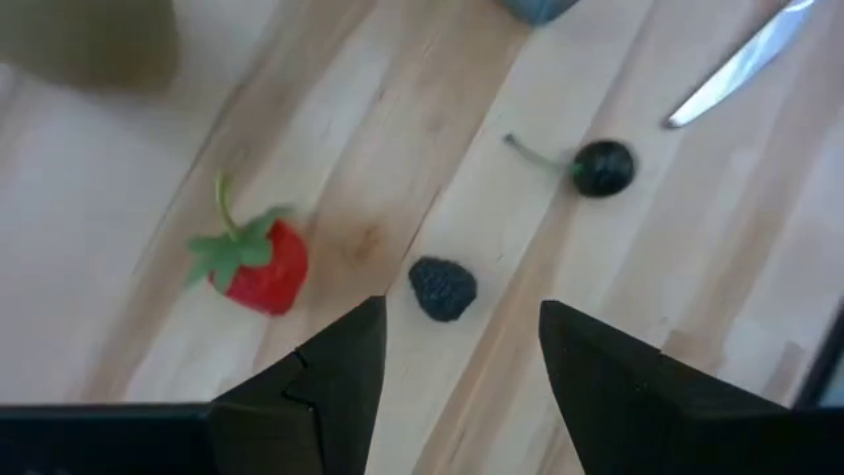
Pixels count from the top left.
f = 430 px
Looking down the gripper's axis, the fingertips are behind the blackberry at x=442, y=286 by 0.055 m.
